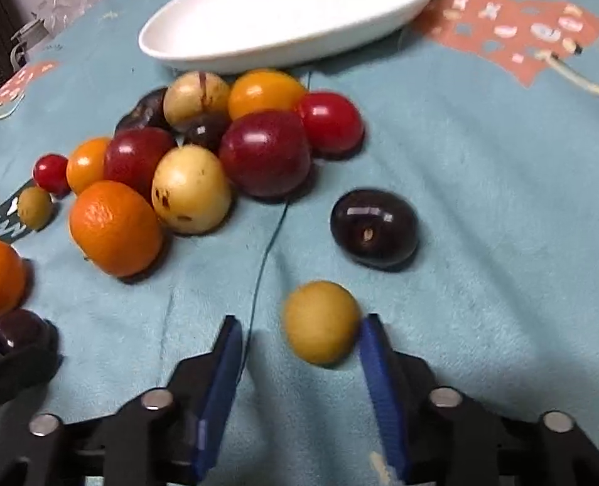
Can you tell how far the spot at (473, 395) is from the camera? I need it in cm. 10.3 cm.
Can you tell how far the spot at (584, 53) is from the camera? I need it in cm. 17.3 cm.
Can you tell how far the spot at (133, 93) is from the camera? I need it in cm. 27.7 cm.
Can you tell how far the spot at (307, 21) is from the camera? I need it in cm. 26.9 cm.
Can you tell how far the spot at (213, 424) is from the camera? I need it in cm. 7.6 cm.
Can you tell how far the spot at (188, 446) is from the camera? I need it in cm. 6.7 cm.
